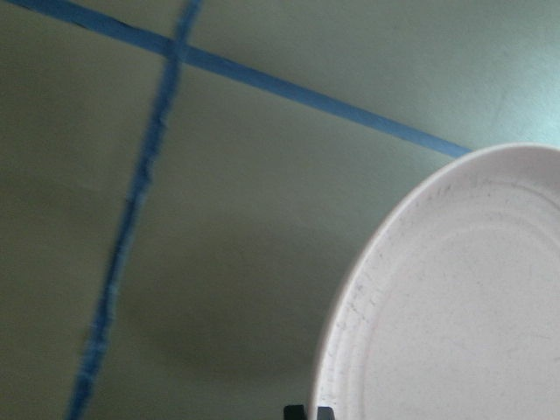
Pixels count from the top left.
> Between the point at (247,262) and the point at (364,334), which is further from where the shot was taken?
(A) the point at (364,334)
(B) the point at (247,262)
B
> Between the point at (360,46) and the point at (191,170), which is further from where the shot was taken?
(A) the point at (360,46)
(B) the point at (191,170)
A
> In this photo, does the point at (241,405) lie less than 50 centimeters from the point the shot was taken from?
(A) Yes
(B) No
A
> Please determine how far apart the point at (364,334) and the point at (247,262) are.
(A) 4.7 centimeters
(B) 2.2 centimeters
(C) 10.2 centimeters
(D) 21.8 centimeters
C
